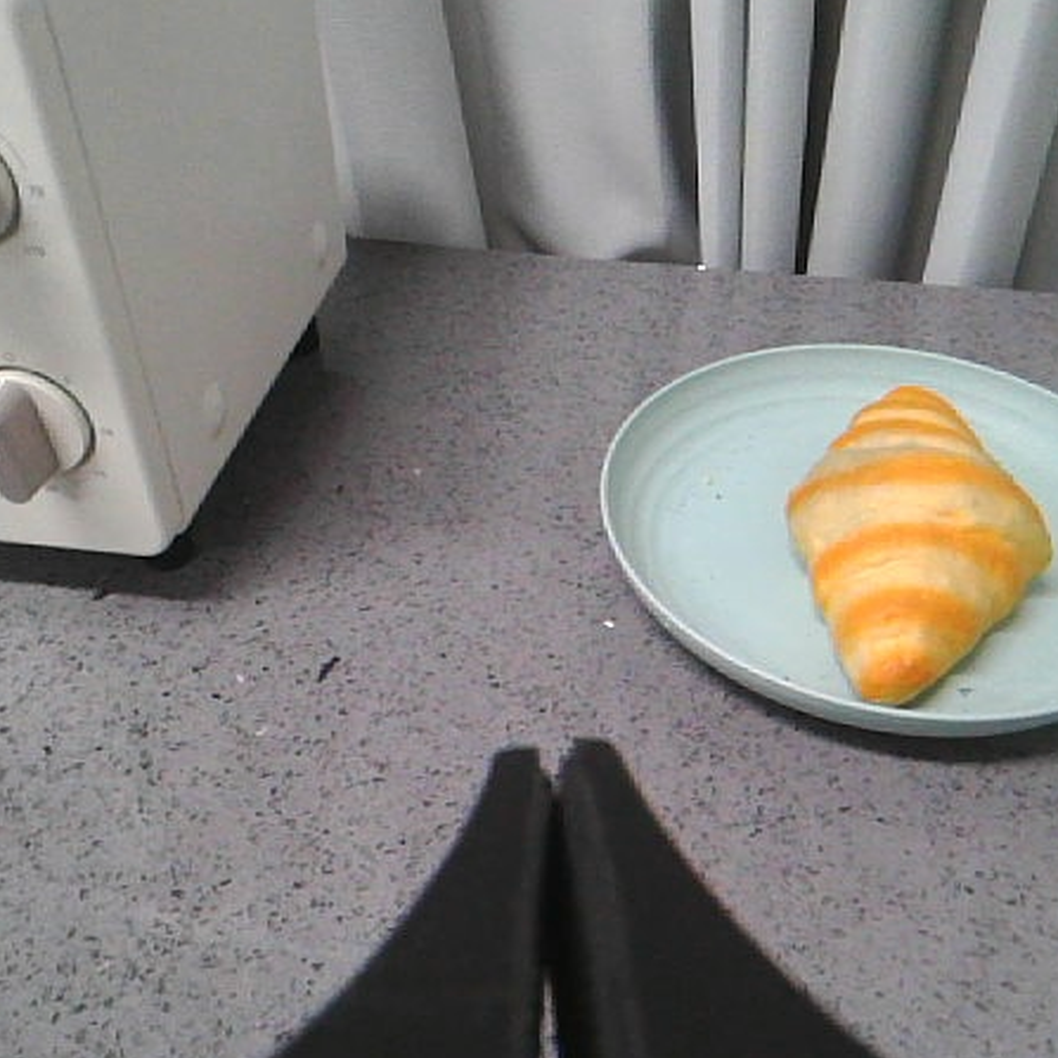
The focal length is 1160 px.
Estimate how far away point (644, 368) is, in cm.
51.8
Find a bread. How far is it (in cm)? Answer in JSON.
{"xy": [924, 543], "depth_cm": 36.1}
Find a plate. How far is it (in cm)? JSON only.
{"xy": [708, 457], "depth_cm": 45.8}
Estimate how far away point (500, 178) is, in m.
0.612
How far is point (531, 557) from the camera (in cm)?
42.0
